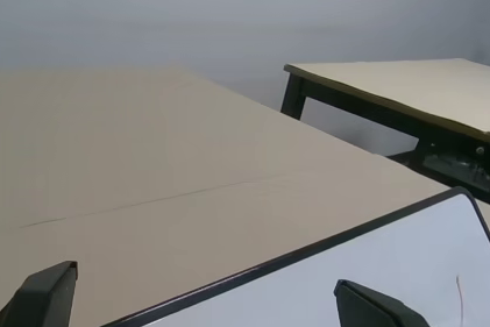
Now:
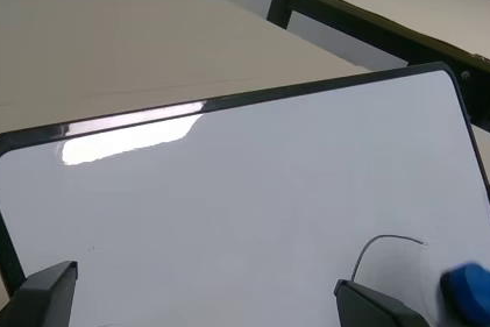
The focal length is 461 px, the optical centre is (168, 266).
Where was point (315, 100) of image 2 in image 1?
[347, 248]
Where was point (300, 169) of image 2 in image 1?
[339, 313]
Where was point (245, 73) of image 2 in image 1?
[269, 172]
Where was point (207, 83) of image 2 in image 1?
[235, 184]
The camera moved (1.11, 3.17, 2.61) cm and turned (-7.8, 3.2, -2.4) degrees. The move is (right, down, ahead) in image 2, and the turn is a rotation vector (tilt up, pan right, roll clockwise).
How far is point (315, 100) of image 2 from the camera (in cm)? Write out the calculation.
Match in image 1: (347, 248)
Lens distortion: small
Corrected for the turn = (347, 248) rotated by (7.8, -3.2, 2.4) degrees = (322, 192)
Parallax in y = 192 - 100 = 92 px
Pixels from centre = 192 - 266 = -74 px
Depth = (focal length * move down - pixels from centre * move ahead) / parallax = (461 * 3.17 - (-74) * 2.61) / 92 = (1461.37 - (-193.14)) / 92 = 1654.51 / 92 = 18.0 cm
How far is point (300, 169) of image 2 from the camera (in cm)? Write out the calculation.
Match in image 1: (339, 313)
Lens distortion: small
Corrected for the turn = (339, 313) rotated by (7.8, -3.2, 2.4) degrees = (309, 256)
Parallax in y = 256 - 169 = 87 px
Pixels from centre = 256 - 266 = -10 px
Depth = (focal length * move down - pixels from centre * move ahead) / parallax = (461 * 3.17 - (-10) * 2.61) / 87 = (1461.37 - (-26.1)) / 87 = 1487.47 / 87 = 17.1 cm
